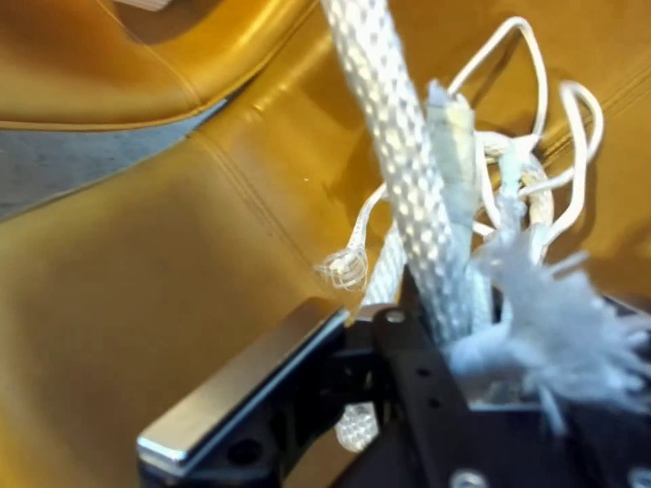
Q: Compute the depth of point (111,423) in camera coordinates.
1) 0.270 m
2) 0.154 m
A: 1) 0.270 m
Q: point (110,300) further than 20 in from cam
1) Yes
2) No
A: 2) No
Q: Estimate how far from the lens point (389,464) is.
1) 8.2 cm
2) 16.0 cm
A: 1) 8.2 cm
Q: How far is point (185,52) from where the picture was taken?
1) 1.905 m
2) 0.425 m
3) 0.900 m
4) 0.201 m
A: 2) 0.425 m
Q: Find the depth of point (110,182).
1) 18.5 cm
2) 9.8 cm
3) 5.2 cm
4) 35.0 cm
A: 4) 35.0 cm
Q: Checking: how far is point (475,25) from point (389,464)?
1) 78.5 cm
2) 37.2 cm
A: 2) 37.2 cm
